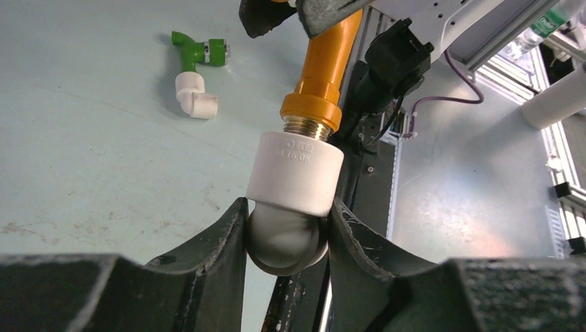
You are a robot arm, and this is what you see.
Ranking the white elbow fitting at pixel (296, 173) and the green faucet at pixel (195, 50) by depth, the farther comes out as the green faucet.
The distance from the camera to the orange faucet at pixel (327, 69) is 12.7 cm.
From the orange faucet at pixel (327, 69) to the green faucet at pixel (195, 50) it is 35.3 cm.
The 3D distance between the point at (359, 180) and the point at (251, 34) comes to 34.3 cm.
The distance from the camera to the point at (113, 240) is 30.8 cm.
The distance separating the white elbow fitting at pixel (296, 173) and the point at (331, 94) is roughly 3.9 cm.
